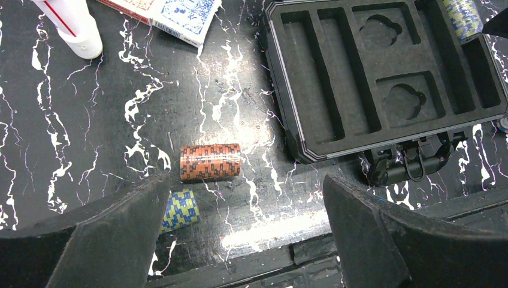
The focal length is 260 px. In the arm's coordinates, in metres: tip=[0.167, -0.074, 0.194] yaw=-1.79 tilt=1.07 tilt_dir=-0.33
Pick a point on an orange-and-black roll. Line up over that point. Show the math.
Orange-and-black roll: at (208, 161)
Going straight down, the gripper lands at: (219, 186)
Gap right in the picture ≈ -0.016 m
Gap up in the picture ≈ 0.026 m
Picture right, in the arm's axes = (cos(yaw), sin(yaw)) = (cos(-1.79), sin(-1.79)) = (-0.217, -0.976)
Picture up, in the arm's axes = (-sin(yaw), cos(yaw)) = (0.976, -0.217)
Move = gap right * picture right + gap up * picture up = -0.016 * (-0.217, -0.976) + 0.026 * (0.976, -0.217) = (0.029, 0.010) m
Goal = tip + move = (0.167, -0.074) + (0.029, 0.010) = (0.196, -0.064) m
Distance to move = sqrt(0.029^2 + 0.010^2) = 0.031 m
Lined up already (within 0.02 m)? 0.031 >= 0.02, so no
